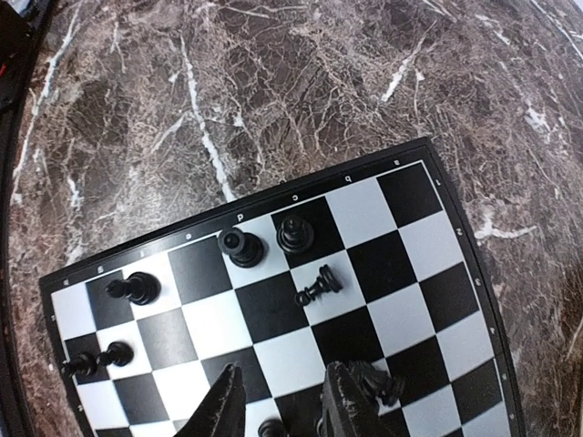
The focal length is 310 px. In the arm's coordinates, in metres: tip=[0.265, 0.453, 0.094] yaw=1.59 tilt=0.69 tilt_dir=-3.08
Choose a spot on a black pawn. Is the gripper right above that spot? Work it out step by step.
Black pawn: pixel (140, 287)
Going straight down, the gripper lands at: (289, 347)
Offset right in the image ≈ -0.079 m
Offset up in the image ≈ 0.031 m
Image right, in the arm's axes = (cos(yaw), sin(yaw)) = (cos(1.59), sin(1.59)) = (-0.019, 1.000)
Image up, in the arm's axes = (-sin(yaw), cos(yaw)) = (-1.000, -0.019)
Move = offset right · image right + offset up · image up = -0.079 · (-0.019, 1.000) + 0.031 · (-1.000, -0.019) = (-0.029, -0.080) m
Goal = tip + move = (0.265, 0.453) + (-0.029, -0.080) = (0.236, 0.373) m
Distance to move = √((-0.029)² + (-0.080)²) = 0.085 m
Lined up (within 0.02 m)? 0.085 ≥ 0.02, so no
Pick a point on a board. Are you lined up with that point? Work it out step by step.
Board: pixel (414, 311)
Going straight down, the gripper lands at: (289, 347)
Offset right in the image ≈ 0.068 m
Offset up in the image ≈ 0.016 m
Image right, in the arm's axes = (cos(yaw), sin(yaw)) = (cos(1.59), sin(1.59)) = (-0.019, 1.000)
Image up, in the arm's axes = (-sin(yaw), cos(yaw)) = (-1.000, -0.019)
Move = offset right · image right + offset up · image up = 0.068 · (-0.019, 1.000) + 0.016 · (-1.000, -0.019) = (-0.017, 0.068) m
Goal = tip + move = (0.265, 0.453) + (-0.017, 0.068) = (0.248, 0.521) m
Distance to move = √((-0.017)² + 0.068²) = 0.070 m
Lined up (within 0.02 m)? 0.070 ≥ 0.02, so no
